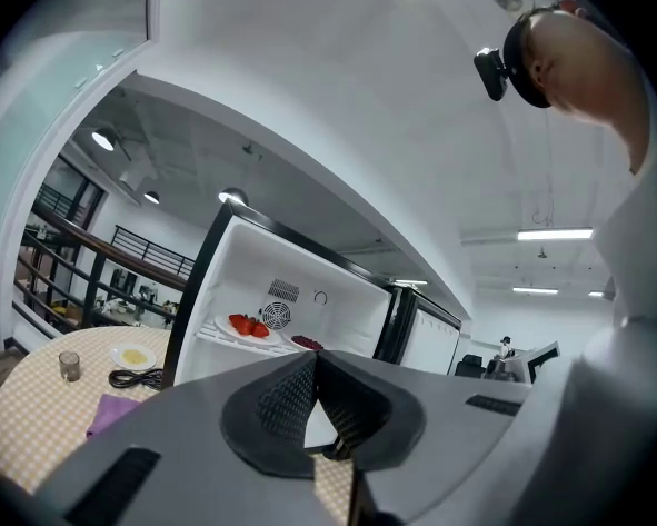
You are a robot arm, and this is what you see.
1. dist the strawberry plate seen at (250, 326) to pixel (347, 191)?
Straight line: 135.0 cm.
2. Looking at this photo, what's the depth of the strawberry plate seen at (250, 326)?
Roughly 29.3 cm.
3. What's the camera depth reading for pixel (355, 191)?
135.3 cm or so.
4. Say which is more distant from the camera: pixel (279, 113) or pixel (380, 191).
Pixel (380, 191) is farther.
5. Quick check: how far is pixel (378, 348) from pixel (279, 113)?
Approximately 151.6 cm.
